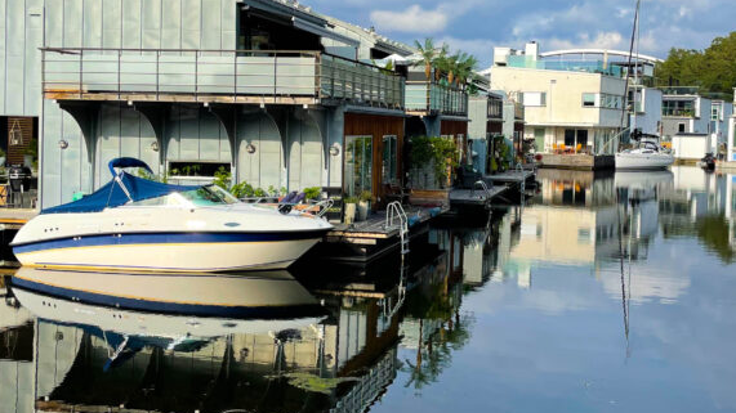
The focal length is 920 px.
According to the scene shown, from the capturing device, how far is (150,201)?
1964cm

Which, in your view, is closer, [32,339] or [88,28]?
[32,339]

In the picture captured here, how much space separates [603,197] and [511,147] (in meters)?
9.68

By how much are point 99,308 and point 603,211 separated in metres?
24.0

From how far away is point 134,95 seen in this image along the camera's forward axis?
21.9 m

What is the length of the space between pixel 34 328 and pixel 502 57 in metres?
66.6

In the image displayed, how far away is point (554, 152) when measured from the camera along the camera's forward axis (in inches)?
2695

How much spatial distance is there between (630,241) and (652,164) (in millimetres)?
38726

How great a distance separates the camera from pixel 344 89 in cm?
2283

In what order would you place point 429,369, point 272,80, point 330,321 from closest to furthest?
point 429,369 < point 330,321 < point 272,80

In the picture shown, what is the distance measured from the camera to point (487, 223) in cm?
3175

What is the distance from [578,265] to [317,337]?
34.0 feet

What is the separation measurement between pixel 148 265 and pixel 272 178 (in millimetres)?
4653

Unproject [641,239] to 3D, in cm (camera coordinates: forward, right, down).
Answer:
(2823, 853, 106)

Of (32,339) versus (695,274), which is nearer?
(32,339)

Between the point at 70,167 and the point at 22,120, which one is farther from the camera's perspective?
the point at 22,120

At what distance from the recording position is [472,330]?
16.4 m

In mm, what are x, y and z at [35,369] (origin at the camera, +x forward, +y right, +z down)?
(13690, -4704, 2310)

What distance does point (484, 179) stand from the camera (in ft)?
135

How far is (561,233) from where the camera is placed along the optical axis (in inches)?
1167

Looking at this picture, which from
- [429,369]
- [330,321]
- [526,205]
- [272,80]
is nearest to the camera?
[429,369]

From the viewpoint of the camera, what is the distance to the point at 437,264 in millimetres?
23265

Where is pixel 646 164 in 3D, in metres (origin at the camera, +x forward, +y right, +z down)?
(64.27, 19.88, -3.01)
